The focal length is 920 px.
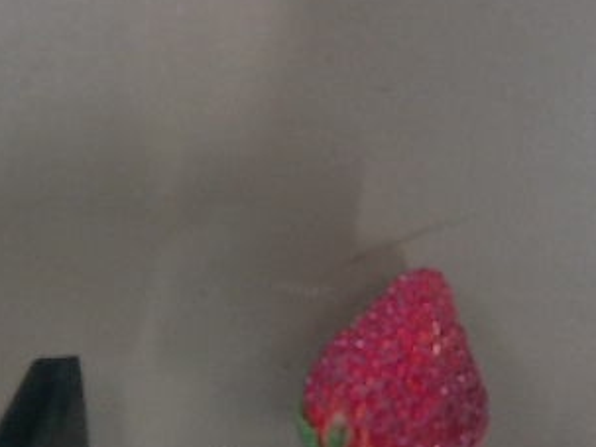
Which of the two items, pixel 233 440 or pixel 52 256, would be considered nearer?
pixel 52 256

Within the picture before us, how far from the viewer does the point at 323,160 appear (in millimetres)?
155

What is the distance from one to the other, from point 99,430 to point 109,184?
0.048 metres

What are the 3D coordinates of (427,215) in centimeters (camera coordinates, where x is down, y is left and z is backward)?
(-0.1, -2.3, -16.4)

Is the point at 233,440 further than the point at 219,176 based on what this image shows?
Yes

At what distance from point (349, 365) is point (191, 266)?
3.1 centimetres

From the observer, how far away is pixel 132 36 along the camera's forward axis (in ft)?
0.459

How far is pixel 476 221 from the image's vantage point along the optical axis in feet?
0.546

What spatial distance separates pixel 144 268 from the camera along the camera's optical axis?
157mm

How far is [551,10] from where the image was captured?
15.2 cm

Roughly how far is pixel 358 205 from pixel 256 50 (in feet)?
0.110

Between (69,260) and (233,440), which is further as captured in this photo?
(233,440)

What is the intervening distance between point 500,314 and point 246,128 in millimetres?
63

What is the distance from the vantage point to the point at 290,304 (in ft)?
0.544

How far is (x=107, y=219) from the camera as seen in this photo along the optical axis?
0.152m

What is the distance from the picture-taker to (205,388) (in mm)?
169

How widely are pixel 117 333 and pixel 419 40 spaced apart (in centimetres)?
7.2

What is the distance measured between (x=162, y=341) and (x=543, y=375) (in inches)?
2.98

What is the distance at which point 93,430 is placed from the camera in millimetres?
168

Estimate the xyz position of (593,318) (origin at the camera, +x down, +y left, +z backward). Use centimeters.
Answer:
(1.8, -5.7, -18.1)

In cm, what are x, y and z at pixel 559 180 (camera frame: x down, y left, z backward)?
(-0.8, -4.7, -16.6)
